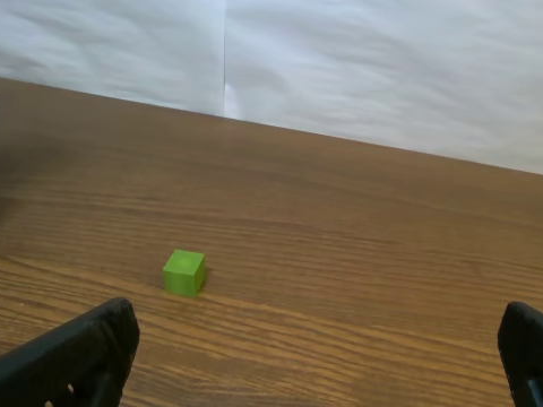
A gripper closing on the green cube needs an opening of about 3 centimetres.
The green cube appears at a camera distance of 31 centimetres.
